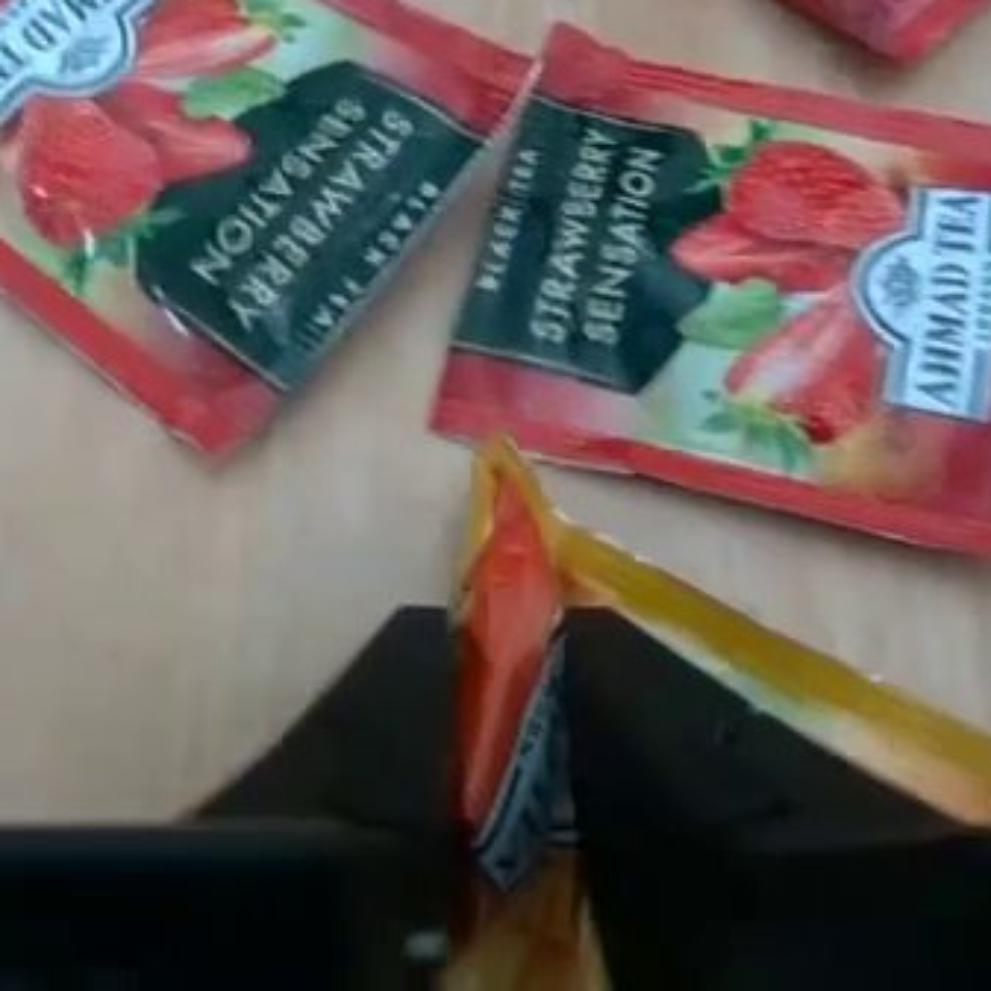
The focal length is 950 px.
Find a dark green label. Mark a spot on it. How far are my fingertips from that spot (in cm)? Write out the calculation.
Where the fingertips would meet: at (498, 627), depth ≈ 10.9 cm
Dark green label: at (580, 298), depth ≈ 10.3 cm
Ahead = object depth − fingertip depth = 10.3 − 10.9 = -0.6 cm
Right of the fingertips ≈ 0.8 cm
Down from the fingertips ≈ -3.7 cm
Distance = √(ahead² + right² + down²) = √((-0.6)² + 0.8² + (-3.7)²) = 3.8 cm
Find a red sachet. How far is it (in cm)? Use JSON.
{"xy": [748, 330], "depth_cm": 10.2}
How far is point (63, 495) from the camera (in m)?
0.095
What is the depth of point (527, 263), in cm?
10.4
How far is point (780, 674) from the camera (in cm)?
9.3
